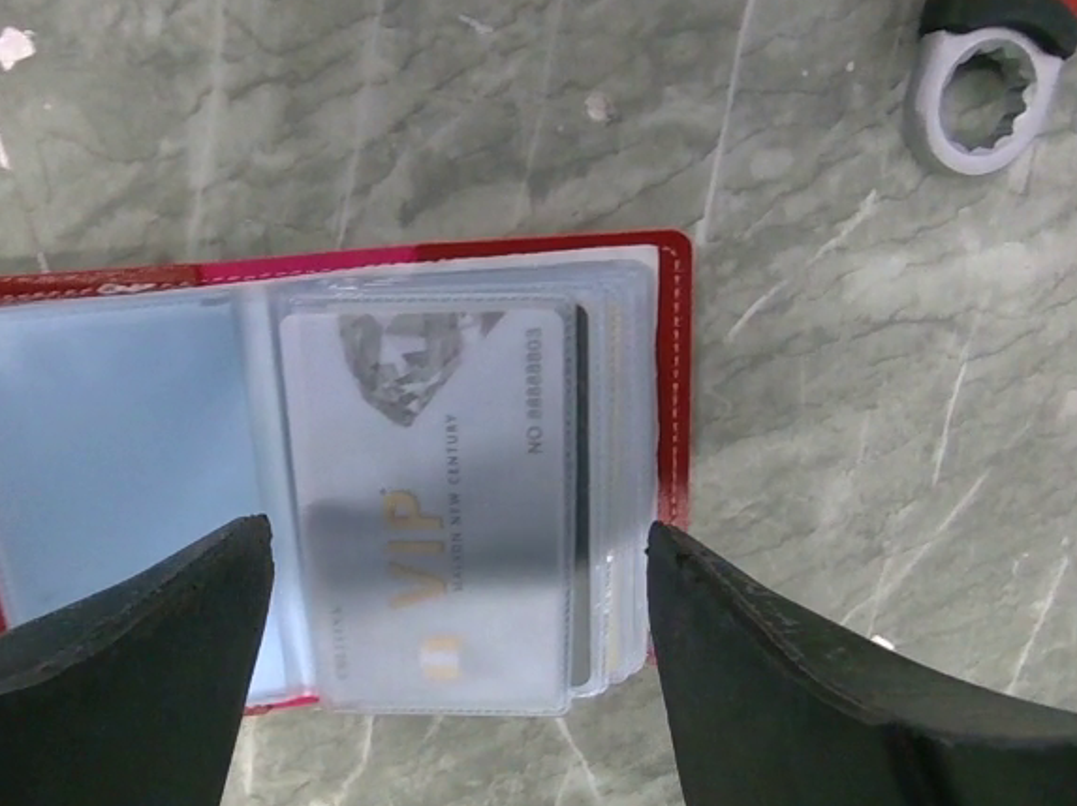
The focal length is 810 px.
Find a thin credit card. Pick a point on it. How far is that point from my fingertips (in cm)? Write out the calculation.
Where the fingertips would meet: pixel (456, 536), depth ≈ 14.9 cm
Thin credit card: pixel (429, 387), depth ≈ 15.8 cm
Forward = object depth − fingertip depth = 15.8 − 14.9 = 0.9 cm
Right of the fingertips ≈ -0.6 cm
Down from the fingertips ≈ -2.8 cm
Distance = √(forward² + right² + down²) = √(0.9² + (-0.6)² + (-2.8)²) = 3.0 cm
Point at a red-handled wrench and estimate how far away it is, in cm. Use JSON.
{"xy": [1015, 23], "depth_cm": 16.2}
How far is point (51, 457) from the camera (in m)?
0.16
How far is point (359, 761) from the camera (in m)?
0.21
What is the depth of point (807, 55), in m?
0.17
